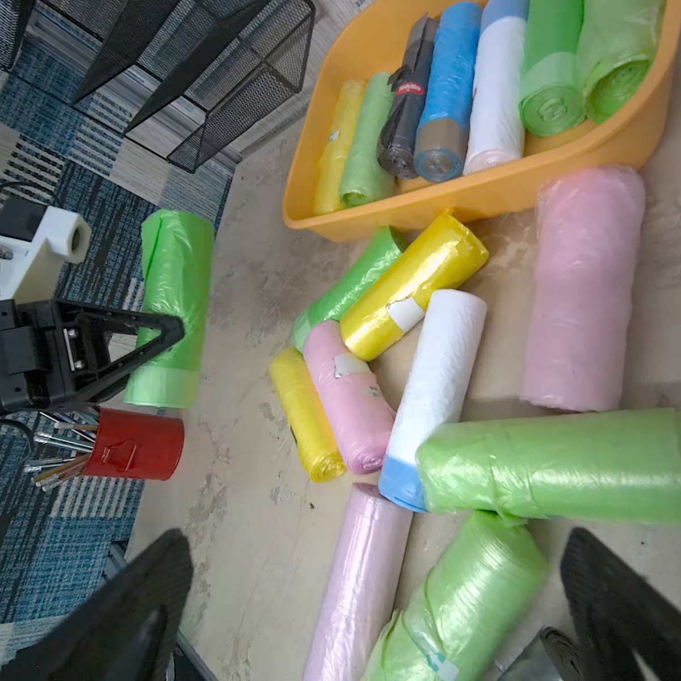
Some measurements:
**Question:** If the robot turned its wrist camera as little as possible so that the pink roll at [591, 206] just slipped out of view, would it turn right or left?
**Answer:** left

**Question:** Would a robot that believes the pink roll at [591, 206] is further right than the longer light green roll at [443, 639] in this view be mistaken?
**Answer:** no

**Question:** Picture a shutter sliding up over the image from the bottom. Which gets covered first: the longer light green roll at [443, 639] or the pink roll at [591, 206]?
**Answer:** the longer light green roll

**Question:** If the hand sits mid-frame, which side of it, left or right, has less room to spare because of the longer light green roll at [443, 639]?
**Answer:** right

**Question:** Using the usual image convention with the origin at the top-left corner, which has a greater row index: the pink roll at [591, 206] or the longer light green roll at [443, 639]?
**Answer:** the longer light green roll

